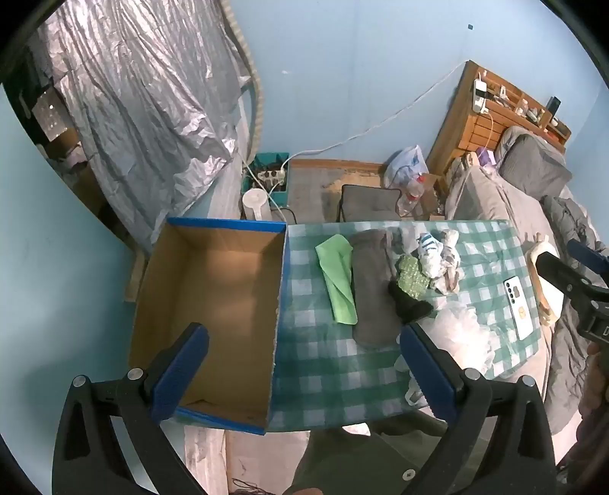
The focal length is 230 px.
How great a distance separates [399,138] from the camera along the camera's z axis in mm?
1240

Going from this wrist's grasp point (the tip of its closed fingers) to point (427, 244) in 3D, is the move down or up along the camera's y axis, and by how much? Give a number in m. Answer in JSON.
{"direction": "up", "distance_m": 0.057}

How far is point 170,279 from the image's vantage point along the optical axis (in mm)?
387

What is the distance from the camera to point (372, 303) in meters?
0.374

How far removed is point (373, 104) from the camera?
3.435 ft

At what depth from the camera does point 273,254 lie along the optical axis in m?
0.443

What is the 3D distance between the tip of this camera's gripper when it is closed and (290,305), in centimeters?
28.6

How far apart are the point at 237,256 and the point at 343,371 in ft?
0.959

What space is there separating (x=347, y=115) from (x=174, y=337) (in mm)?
1301

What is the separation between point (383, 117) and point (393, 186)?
1.429ft

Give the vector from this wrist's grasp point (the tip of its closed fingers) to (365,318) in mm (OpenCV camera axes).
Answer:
(104, 70, 241)

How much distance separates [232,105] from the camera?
2.504ft

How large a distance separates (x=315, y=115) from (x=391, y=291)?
1.142 m

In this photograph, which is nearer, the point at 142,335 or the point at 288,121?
the point at 142,335

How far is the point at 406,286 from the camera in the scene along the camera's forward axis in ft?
1.266

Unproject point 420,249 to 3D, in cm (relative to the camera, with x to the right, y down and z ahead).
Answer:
(23.7, -1.3, 43.0)

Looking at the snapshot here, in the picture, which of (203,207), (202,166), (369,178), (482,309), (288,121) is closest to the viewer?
(482,309)

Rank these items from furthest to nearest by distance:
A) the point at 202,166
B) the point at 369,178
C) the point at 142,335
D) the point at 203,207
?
the point at 369,178 → the point at 203,207 → the point at 202,166 → the point at 142,335

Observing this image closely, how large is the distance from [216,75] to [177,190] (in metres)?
0.466

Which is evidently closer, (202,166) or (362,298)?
(362,298)

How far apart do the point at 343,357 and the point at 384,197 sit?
0.885 metres

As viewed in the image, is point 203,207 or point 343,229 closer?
point 343,229

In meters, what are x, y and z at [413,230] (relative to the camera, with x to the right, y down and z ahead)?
(0.219, -0.049, 0.423)

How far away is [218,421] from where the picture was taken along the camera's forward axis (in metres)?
0.236

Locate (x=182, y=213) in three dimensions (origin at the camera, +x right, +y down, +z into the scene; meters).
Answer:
(-0.296, -0.105, 0.513)

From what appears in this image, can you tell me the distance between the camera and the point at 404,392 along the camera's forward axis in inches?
13.25

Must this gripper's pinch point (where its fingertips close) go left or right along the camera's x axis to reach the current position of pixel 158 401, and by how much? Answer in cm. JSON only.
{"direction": "left", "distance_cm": 5.1}
